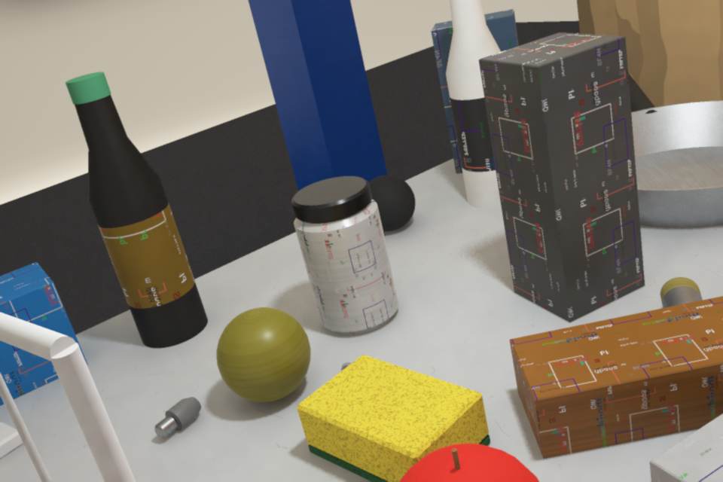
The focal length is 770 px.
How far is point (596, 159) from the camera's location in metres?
0.53

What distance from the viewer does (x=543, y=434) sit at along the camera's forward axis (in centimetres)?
43.4

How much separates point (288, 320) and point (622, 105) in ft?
0.90

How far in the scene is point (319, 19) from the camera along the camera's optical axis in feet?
8.40

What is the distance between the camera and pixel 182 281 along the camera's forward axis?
65.7 centimetres

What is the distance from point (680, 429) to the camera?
0.44m

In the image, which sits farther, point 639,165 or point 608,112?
point 639,165

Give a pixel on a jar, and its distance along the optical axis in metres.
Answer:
(345, 254), 0.582 metres

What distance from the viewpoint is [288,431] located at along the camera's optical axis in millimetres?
518

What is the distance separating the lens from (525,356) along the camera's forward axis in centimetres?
46.4

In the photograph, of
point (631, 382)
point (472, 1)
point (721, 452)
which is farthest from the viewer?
point (472, 1)

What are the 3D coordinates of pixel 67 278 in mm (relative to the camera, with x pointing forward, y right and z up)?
(3294, -1254, -159)

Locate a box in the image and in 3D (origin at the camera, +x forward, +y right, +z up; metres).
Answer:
[566,169], at (0.523, 0.139, 0.048)

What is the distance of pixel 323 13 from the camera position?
2.56 m

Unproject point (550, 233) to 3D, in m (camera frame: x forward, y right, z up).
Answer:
(0.545, 0.133, 0.006)

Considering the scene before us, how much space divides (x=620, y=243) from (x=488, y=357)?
129 mm

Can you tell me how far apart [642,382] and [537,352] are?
0.213ft

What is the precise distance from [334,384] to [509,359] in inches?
5.13
